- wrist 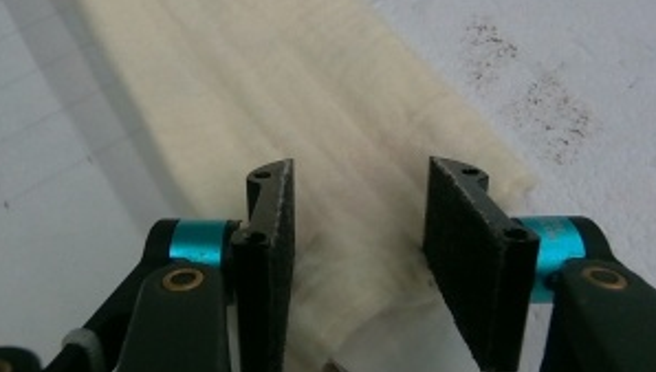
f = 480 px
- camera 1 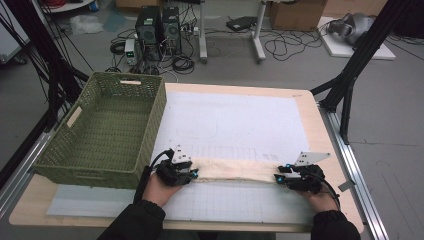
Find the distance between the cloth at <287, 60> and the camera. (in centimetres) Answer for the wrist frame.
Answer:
13.6 cm.
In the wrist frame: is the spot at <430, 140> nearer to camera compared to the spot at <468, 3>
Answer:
Yep.
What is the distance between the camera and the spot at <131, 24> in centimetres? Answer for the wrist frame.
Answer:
14.9 cm.
